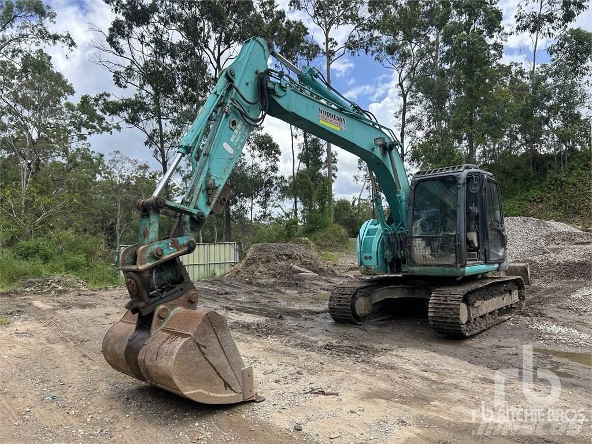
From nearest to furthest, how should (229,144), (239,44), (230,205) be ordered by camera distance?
1. (229,144)
2. (239,44)
3. (230,205)

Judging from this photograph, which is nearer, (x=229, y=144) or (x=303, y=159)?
(x=229, y=144)

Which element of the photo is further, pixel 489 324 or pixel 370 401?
pixel 489 324

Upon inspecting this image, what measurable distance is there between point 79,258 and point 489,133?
74.4ft

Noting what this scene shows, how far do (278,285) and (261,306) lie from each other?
3531 mm

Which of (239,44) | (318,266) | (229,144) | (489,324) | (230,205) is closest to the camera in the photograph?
(229,144)

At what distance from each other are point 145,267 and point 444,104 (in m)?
29.4

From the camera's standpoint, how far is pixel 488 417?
331 centimetres

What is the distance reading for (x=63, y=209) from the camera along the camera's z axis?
18.8 meters

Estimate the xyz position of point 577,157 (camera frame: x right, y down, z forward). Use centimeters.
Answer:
(1583, -363, 2319)

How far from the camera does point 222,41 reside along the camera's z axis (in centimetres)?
2209

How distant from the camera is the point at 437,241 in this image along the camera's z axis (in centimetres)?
605

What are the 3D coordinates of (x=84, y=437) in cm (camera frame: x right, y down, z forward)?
(-157, 160, 305)

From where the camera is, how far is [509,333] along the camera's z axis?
618cm

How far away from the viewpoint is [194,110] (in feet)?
75.2

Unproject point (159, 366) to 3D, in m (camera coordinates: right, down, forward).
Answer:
(-1.04, 1.10, 3.13)

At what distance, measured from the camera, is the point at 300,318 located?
25.2 ft

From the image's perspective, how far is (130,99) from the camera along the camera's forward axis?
2312 centimetres

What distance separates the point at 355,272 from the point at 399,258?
894 cm

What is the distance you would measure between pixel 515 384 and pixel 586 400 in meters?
0.57

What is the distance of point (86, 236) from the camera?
17078 mm

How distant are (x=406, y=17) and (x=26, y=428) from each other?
99.7 ft

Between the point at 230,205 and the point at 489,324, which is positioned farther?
the point at 230,205
